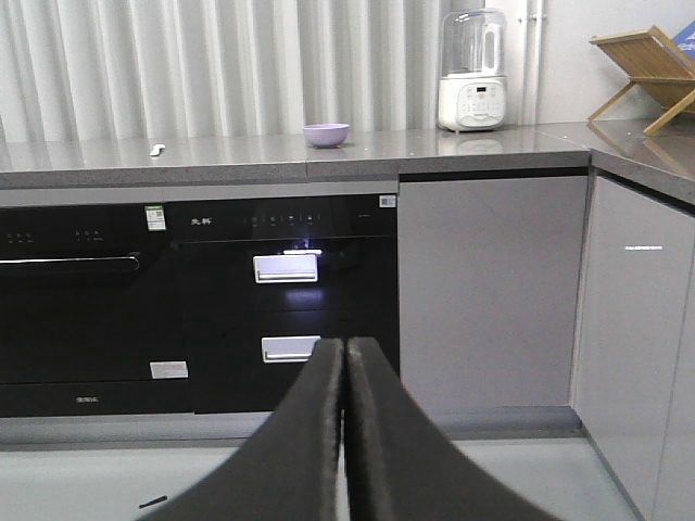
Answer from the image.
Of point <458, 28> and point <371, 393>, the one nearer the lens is point <371, 393>.
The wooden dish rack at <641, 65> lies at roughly 161 centimetres from the camera.
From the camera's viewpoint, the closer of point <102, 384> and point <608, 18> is point <102, 384>.
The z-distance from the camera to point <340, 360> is 10 centimetres.
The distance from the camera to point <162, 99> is 192 centimetres.
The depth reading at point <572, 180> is 130 centimetres.
